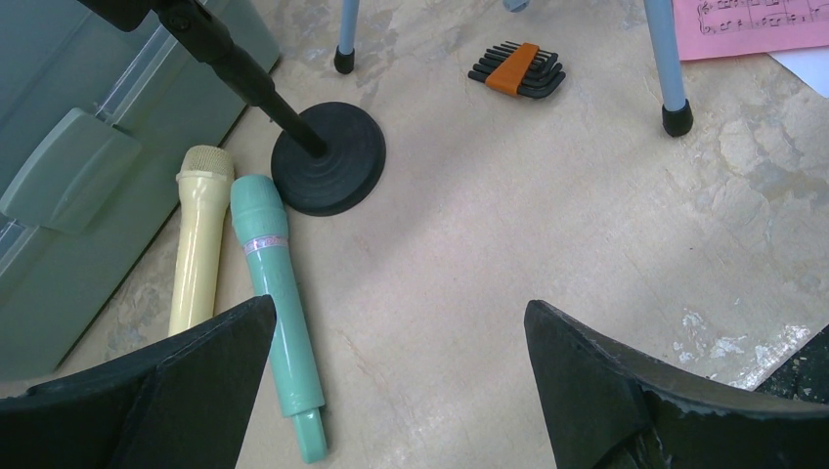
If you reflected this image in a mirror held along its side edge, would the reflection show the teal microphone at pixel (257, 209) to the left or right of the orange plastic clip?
Right
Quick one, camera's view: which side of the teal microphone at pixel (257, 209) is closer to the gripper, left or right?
Right
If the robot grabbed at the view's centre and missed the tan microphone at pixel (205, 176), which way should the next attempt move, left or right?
Left
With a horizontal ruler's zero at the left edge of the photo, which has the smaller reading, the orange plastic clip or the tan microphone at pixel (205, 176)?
The tan microphone
